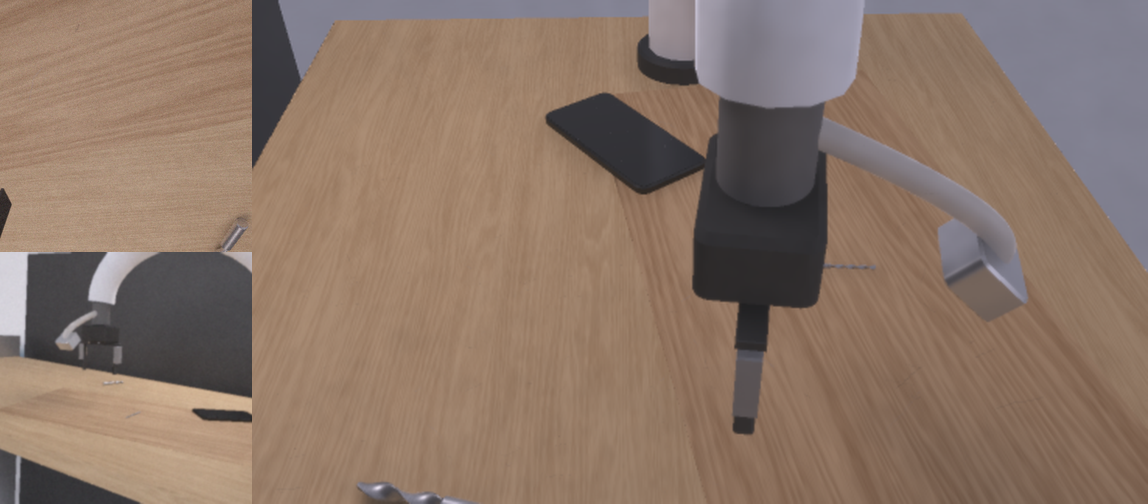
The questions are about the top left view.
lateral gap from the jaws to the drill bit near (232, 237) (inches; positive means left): -3
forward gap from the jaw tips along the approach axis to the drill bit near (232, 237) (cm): 5
